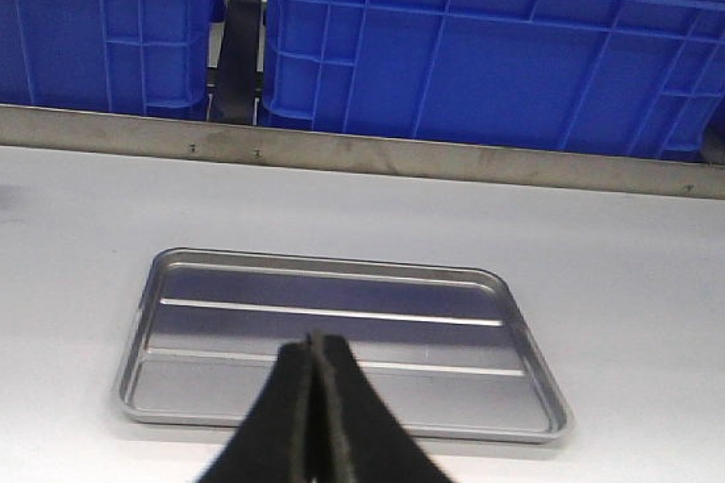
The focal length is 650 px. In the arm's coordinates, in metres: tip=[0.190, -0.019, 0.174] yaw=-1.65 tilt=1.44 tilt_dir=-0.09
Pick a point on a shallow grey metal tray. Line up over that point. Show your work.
Shallow grey metal tray: pixel (440, 338)
Going straight down, the gripper lands: below the image
Offset right in the image ≈ 0.090 m
Offset up in the image ≈ 0.226 m
Image right, in the arm's axes = (cos(yaw), sin(yaw)) = (cos(-1.65), sin(-1.65)) = (-0.079, -0.997)
Image up, in the arm's axes = (-sin(yaw), cos(yaw)) = (0.997, -0.079)
Move = offset right × image right + offset up × image up = 0.090 × (-0.079, -0.997) + 0.226 × (0.997, -0.079) = (0.218, -0.108) m
Goal = tip + move = (0.190, -0.019) + (0.218, -0.108) = (0.408, -0.127) m
Distance to move = √(0.218² + (-0.108)²) = 0.243 m
Already lined up (within 0.02 m)? 0.243 ≥ 0.02, so no
